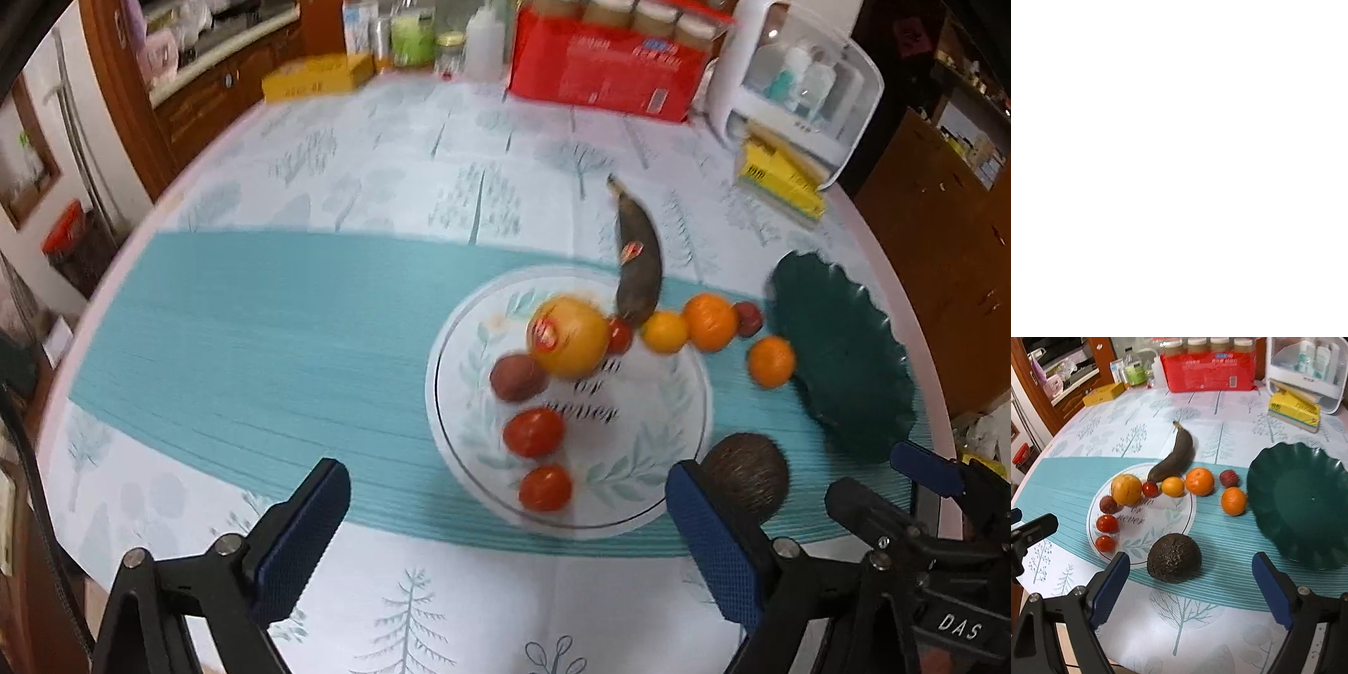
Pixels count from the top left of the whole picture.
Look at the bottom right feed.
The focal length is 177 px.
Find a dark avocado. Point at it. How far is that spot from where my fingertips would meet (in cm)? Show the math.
Where the fingertips would meet: pixel (1192, 553), depth ≈ 12.9 cm
Dark avocado: pixel (1174, 558), depth ≈ 18.3 cm
Ahead = object depth - fingertip depth = 18.3 - 12.9 = 5.4 cm
Right of the fingertips ≈ -1.9 cm
Down from the fingertips ≈ 2.0 cm
Distance = √(ahead² + right² + down²) = √(5.4² + (-1.9)² + 2.0²) = 6.1 cm
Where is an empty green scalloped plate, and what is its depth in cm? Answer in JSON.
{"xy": [1306, 503], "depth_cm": 24.2}
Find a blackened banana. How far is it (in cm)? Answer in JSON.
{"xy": [1176, 456], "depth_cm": 29.2}
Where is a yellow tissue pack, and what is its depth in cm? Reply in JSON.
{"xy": [1294, 410], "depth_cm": 32.5}
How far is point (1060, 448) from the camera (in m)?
0.45
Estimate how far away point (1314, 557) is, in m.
0.19
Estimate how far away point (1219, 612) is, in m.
0.19
